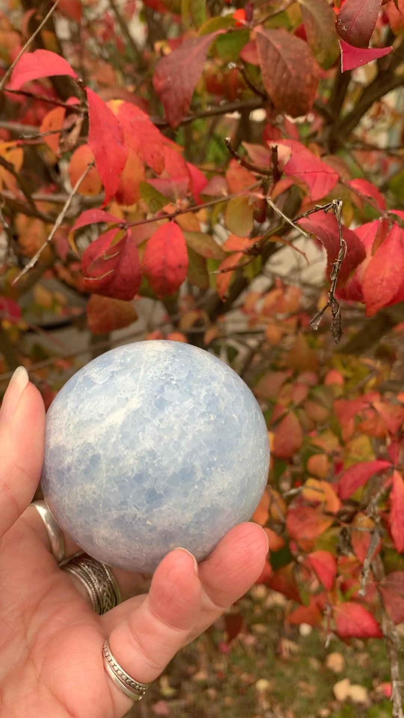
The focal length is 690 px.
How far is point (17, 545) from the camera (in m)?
0.244
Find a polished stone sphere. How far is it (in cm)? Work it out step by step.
Location: (154, 454)
Opposite edges: (61, 525), (244, 383)
Span in pixels = sqrt((244 - 61)^2 + (525 - 383)^2) = 232 px
Actual span: about 6.5 cm
Depth = focal length * actual span / span in pixels = 690 * 6.5 / 232 = 19.3 cm
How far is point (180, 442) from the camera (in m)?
0.188
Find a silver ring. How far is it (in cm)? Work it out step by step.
Location: (95, 582)
Opposite edges: (74, 556), (114, 606)
Span in pixels = sqrt((114 - 74)^2 + (606 - 556)^2) = 64 px
Actual span: about 2.4 cm
Depth = focal length * actual span / span in pixels = 690 * 2.4 / 64 = 25.9 cm
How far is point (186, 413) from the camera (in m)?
0.191
